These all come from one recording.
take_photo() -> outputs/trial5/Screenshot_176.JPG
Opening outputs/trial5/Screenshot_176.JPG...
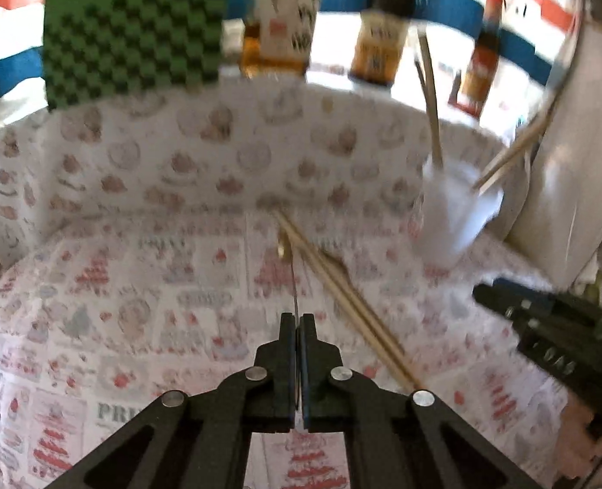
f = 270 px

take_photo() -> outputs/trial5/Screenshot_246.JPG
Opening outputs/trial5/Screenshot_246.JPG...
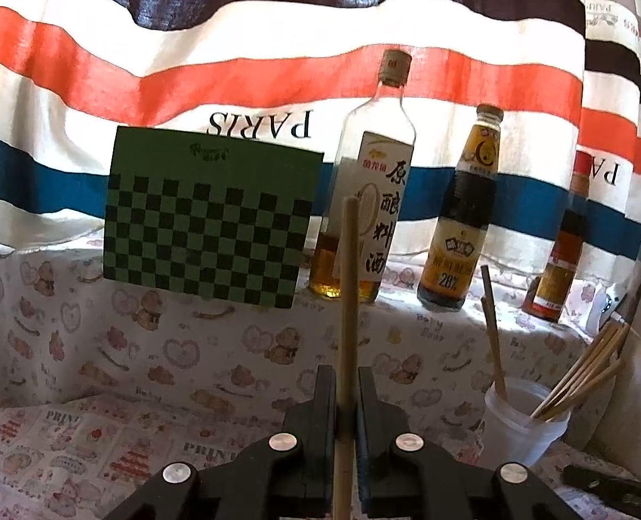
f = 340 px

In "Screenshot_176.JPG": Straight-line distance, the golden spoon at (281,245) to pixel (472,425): 24 centimeters.
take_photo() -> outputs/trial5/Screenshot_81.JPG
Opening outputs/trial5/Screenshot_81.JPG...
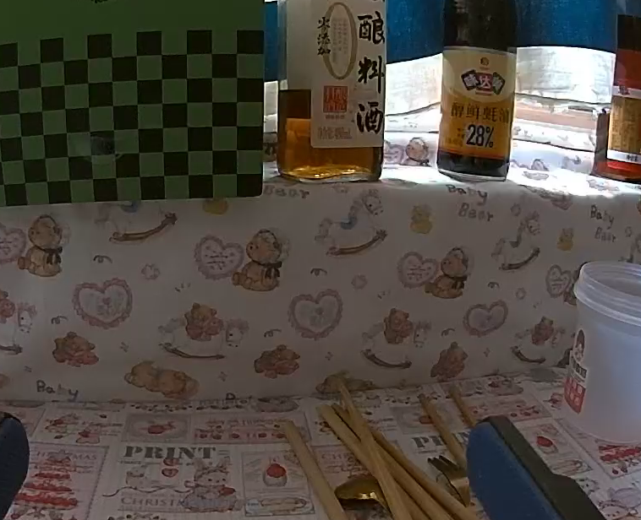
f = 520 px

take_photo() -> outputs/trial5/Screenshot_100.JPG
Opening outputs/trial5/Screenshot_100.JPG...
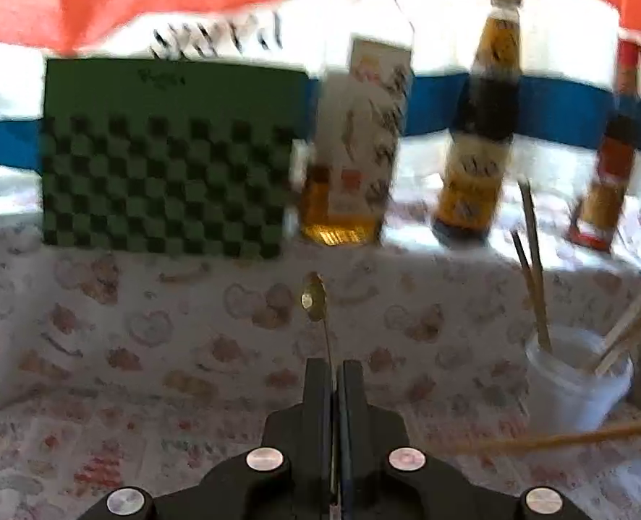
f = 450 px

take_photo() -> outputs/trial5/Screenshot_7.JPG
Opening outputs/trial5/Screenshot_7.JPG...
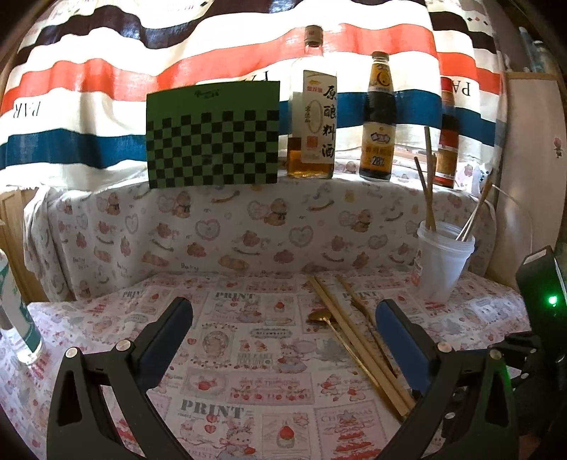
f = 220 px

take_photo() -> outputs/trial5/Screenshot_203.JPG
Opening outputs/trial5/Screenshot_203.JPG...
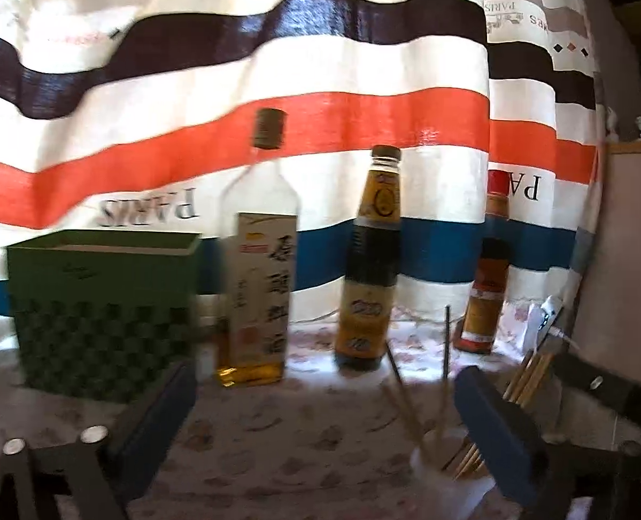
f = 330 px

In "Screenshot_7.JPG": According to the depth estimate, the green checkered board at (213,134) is 23 centimeters from the camera.
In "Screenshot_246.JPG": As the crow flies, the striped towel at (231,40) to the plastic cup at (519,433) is 47 centimeters.
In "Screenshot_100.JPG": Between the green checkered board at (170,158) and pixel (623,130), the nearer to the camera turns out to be the green checkered board at (170,158).
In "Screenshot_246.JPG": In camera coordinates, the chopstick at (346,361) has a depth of 10 centimeters.
